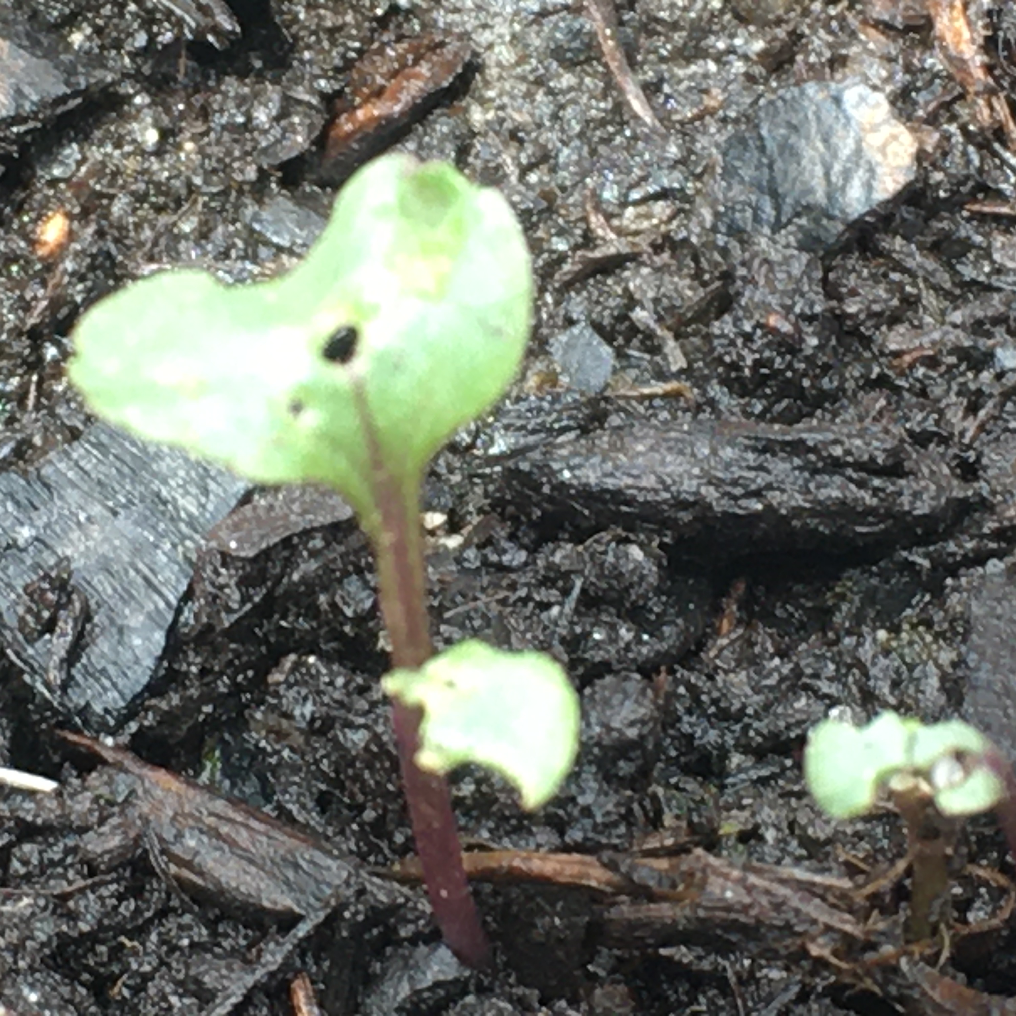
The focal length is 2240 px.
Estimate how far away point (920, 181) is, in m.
0.144
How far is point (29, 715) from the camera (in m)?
0.129
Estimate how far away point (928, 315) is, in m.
0.142
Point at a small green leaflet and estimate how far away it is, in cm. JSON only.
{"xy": [494, 715], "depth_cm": 9.6}
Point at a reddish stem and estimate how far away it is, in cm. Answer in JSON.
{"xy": [405, 722], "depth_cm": 10.7}
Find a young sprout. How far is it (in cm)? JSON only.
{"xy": [366, 438], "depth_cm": 9.6}
